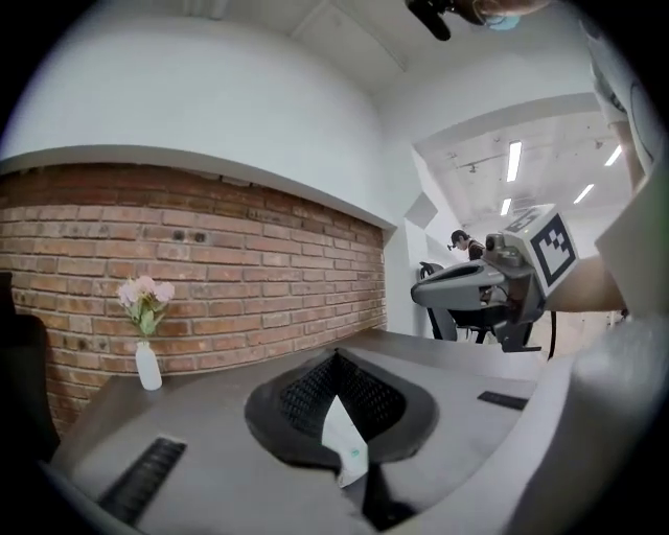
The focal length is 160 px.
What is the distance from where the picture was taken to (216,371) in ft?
1.33

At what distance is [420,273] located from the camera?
106.5cm

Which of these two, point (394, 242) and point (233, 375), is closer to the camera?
point (233, 375)

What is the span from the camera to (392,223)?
103.3 cm

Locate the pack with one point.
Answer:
(343, 439)

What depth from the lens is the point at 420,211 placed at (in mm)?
1089

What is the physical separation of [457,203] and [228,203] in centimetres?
499.5

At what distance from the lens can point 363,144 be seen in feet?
3.07

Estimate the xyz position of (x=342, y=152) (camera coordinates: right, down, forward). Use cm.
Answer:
(4.1, -65.0, 76.6)

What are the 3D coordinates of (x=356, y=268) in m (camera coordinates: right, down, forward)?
(0.133, 0.002, 0.945)

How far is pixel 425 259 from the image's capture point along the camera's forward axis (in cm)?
122.8

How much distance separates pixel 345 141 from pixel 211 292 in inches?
40.70

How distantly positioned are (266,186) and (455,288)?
0.74m

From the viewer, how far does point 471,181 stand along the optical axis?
2.54 meters

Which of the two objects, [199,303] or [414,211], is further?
[414,211]

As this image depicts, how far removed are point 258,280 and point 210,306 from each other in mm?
196

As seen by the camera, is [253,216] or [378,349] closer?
[253,216]

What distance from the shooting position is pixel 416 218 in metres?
1.13
